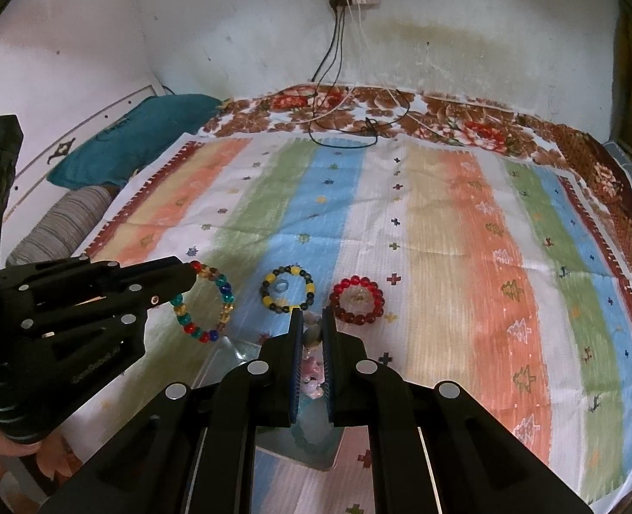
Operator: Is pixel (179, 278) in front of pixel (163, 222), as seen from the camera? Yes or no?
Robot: Yes.
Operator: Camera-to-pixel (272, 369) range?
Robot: 0.077 m.
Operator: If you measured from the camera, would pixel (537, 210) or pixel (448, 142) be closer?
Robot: Pixel (537, 210).
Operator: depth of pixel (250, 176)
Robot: 0.575 m.
